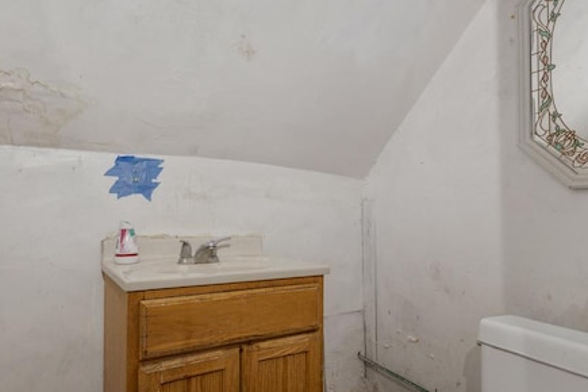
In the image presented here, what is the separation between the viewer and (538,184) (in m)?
1.34

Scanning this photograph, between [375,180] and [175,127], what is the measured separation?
101cm

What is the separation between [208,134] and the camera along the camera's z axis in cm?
154

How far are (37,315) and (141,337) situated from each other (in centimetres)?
55

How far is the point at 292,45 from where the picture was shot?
4.68 ft

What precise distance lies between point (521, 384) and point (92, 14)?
5.01 ft

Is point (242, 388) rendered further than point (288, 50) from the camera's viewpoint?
No

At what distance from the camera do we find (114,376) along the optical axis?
113 centimetres

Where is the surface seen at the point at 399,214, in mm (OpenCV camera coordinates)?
(476, 87, 1840)

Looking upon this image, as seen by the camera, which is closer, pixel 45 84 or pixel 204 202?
pixel 45 84

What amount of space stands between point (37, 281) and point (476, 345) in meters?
1.57

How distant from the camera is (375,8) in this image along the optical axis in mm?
1440

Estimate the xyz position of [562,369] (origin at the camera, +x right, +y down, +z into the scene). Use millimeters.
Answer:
(631, 411, 953)

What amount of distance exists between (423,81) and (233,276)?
1.18 meters

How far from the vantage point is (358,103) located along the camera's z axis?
5.64 ft

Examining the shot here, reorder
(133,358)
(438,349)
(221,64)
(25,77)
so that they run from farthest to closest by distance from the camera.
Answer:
(438,349)
(221,64)
(25,77)
(133,358)

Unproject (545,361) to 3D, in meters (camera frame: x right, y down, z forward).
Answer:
(0.61, 0.41, 0.98)

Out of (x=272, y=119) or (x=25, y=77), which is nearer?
(x=25, y=77)

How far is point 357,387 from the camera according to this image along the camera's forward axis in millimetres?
1929

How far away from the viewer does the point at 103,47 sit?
1194 mm

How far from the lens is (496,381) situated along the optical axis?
1084 mm

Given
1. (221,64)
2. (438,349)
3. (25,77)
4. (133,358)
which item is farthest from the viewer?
(438,349)

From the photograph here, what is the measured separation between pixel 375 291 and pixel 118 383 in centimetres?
125
